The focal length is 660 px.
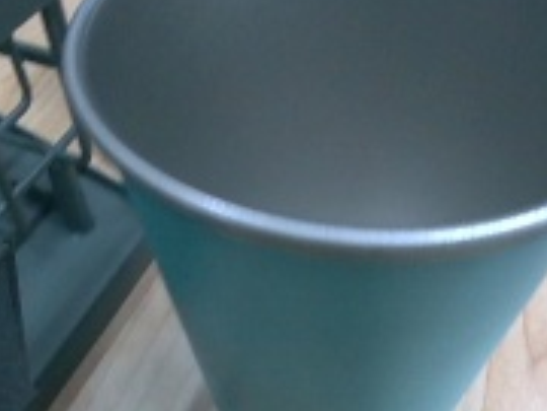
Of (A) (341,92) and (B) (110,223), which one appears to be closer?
(A) (341,92)

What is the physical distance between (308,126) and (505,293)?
0.073 meters

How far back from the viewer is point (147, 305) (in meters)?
0.203

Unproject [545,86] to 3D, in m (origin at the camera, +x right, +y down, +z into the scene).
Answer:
(0.048, -0.021, 0.119)

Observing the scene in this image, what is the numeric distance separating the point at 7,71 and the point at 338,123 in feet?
0.626

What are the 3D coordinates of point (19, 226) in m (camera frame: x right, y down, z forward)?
(-0.073, 0.006, 0.189)

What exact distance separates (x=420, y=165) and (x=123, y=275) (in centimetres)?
9.8

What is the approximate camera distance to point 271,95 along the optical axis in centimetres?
14.2

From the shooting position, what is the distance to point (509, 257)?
0.075 meters

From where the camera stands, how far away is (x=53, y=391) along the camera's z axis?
17.9 cm

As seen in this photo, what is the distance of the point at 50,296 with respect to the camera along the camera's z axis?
0.186 metres

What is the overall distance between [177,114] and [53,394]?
3.80 inches

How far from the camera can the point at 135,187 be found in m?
0.080

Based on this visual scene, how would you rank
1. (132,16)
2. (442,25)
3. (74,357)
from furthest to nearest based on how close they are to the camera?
(74,357) → (442,25) → (132,16)

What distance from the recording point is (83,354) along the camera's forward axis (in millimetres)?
189

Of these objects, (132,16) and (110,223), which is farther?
(110,223)

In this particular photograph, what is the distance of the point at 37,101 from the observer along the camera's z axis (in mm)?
271

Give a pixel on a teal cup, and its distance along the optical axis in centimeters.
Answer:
(344, 336), 8.6 centimeters
